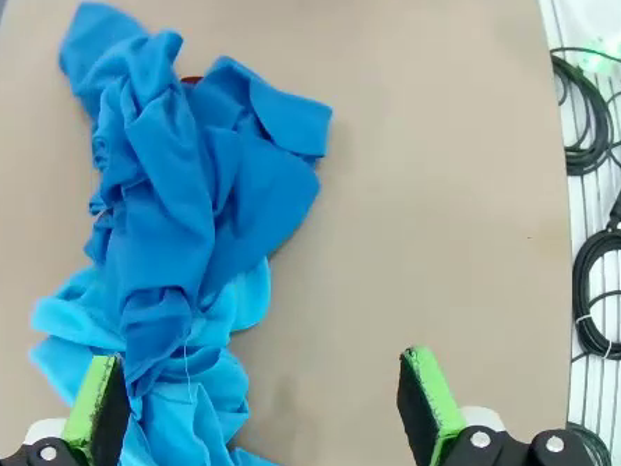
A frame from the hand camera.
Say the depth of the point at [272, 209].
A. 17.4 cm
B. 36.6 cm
B
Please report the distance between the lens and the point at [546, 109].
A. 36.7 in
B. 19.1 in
B
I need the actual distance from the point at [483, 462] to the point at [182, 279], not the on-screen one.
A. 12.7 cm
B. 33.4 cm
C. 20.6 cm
C
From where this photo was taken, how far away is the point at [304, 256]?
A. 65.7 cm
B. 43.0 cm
B
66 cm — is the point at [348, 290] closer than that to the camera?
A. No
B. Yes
B
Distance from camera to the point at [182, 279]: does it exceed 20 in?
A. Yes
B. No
B
